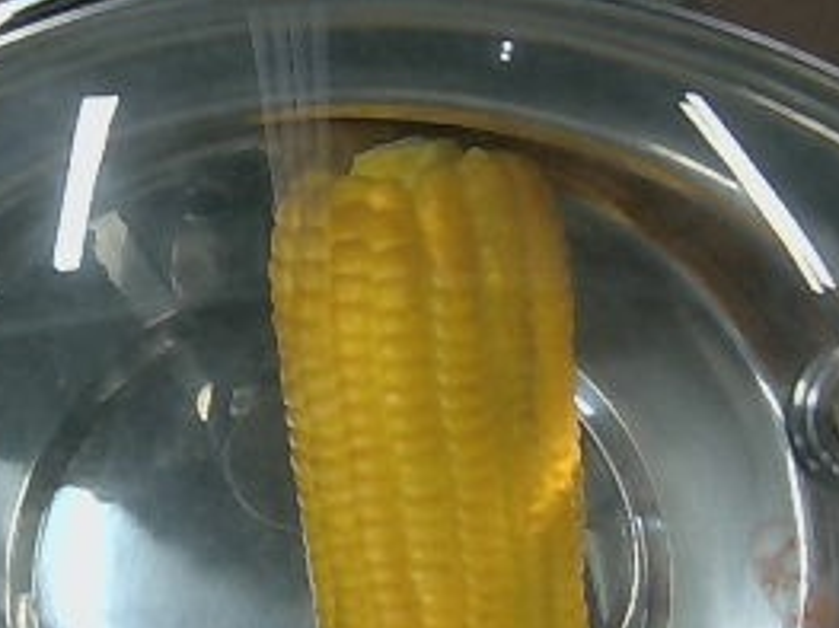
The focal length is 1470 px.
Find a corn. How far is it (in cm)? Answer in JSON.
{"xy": [419, 262], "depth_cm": 23.3}
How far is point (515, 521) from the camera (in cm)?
24.4
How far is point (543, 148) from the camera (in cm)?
22.0
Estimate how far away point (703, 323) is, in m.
0.254
